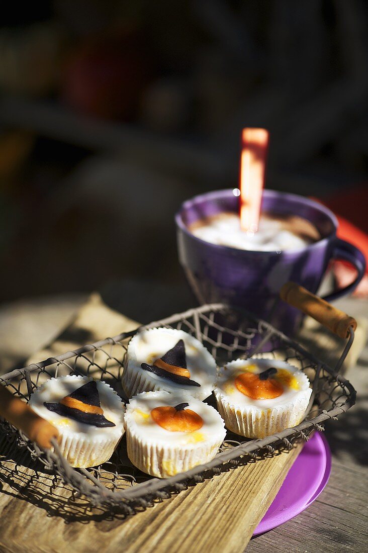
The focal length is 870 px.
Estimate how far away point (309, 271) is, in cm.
64.0
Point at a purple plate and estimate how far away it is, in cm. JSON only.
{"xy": [299, 484], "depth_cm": 56.3}
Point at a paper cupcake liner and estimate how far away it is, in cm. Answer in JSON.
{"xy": [168, 454], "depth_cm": 50.1}
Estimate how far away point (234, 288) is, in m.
0.642
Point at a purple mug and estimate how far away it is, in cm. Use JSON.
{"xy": [260, 266], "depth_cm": 62.6}
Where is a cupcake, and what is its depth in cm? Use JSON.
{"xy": [171, 432], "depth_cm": 51.0}
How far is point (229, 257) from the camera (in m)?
0.629
